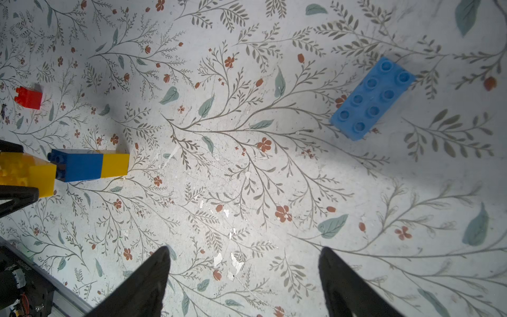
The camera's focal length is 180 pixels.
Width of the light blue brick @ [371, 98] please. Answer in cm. ~3.2 cm
